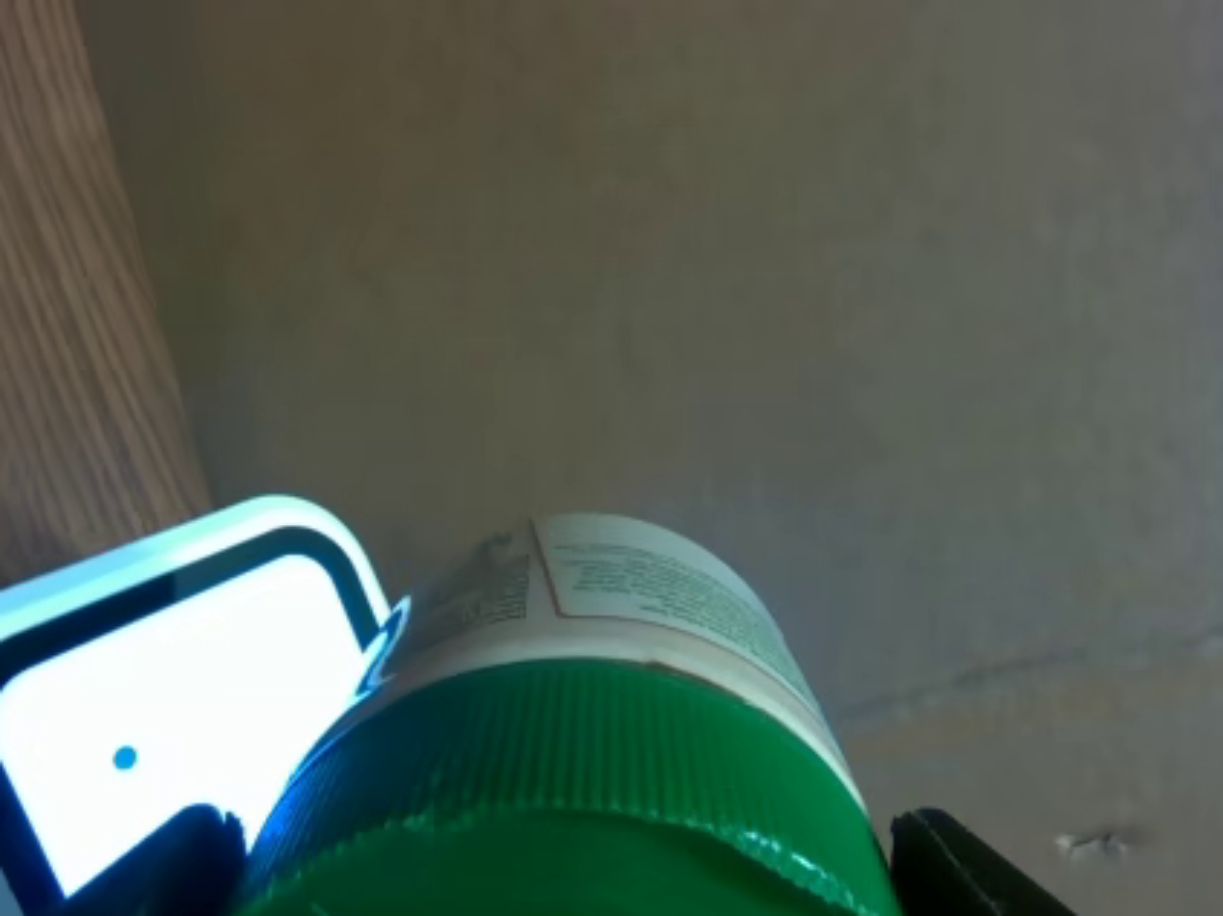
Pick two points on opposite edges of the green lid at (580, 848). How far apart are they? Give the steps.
Physical size ≈ 5.1 cm
Opposite edges: (254, 851), (876, 847)
Apparent size = √((876 − 254)² + (851 − 847)²) = 622 px
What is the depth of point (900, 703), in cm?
24.5
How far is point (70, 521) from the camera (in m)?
0.255
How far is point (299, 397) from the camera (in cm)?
31.3
